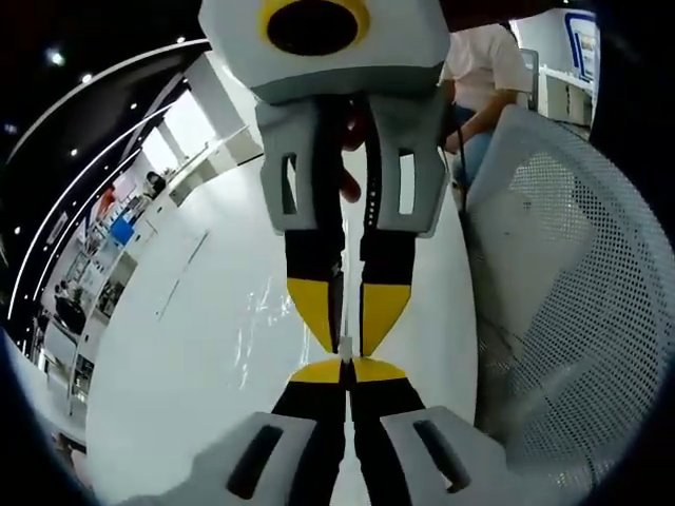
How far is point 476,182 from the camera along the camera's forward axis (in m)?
0.244

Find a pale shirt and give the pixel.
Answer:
[487, 65]

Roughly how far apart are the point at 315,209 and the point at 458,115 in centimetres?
103.7

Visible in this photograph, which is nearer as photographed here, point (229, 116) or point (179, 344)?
point (179, 344)

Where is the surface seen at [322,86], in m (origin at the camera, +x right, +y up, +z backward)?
(-0.008, 0.065, -0.068)

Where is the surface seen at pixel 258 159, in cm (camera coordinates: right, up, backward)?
(-34.9, 38.9, -82.0)

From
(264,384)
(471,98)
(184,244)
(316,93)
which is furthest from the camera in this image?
(471,98)

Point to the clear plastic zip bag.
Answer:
(264, 316)

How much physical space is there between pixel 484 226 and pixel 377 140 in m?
0.205

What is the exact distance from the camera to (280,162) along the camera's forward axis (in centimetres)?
9.2

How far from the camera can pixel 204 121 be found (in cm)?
367.2

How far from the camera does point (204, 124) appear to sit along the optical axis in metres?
3.742

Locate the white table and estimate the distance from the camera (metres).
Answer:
(179, 369), 0.253 metres

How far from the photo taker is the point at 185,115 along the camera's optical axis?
3524mm

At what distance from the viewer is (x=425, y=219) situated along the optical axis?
0.087m

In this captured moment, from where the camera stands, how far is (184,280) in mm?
415

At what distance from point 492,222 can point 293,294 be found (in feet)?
0.730

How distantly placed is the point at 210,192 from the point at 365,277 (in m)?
0.960

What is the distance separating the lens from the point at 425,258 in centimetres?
24.7

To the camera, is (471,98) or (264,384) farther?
(471,98)
